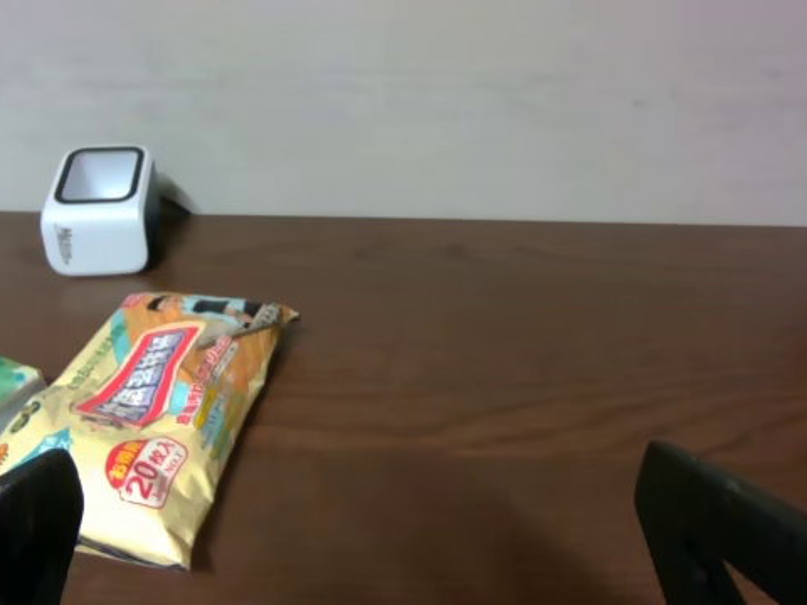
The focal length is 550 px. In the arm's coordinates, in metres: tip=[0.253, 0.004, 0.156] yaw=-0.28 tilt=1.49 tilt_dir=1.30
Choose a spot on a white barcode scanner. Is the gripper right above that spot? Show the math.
White barcode scanner: at (98, 209)
Going straight down, the gripper lands: below the picture
Offset right in the picture ≈ -0.219 m
Offset up in the picture ≈ 0.372 m
Picture right, in the arm's axes = (cos(yaw), sin(yaw)) = (cos(-0.28), sin(-0.28)) = (0.961, -0.276)
Picture up, in the arm's axes = (-sin(yaw), cos(yaw)) = (0.276, 0.961)
Move = offset right × picture right + offset up × picture up = -0.219 × (0.961, -0.276) + 0.372 × (0.276, 0.961) = (-0.108, 0.418) m
New position = tip + move = (0.253, 0.004) + (-0.108, 0.418) = (0.145, 0.422) m
Length of the move = √((-0.108)² + 0.418²) = 0.432 m
Lined up (within 0.02 m)? 0.432 ≥ 0.02, so no
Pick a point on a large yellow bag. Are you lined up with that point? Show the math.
Large yellow bag: at (160, 419)
Going straight down, the gripper lands: below the picture
Offset right in the picture ≈ -0.101 m
Offset up in the picture ≈ 0.150 m
Picture right, in the arm's axes = (cos(yaw), sin(yaw)) = (cos(-0.28), sin(-0.28)) = (0.961, -0.276)
Picture up, in the arm's axes = (-sin(yaw), cos(yaw)) = (0.276, 0.961)
Move = offset right × picture right + offset up × picture up = -0.101 × (0.961, -0.276) + 0.150 × (0.276, 0.961) = (-0.056, 0.172) m
New position = tip + move = (0.253, 0.004) + (-0.056, 0.172) = (0.197, 0.176) m
Length of the move = √((-0.056)² + 0.172²) = 0.181 m
Lined up (within 0.02 m)? 0.181 ≥ 0.02, so no
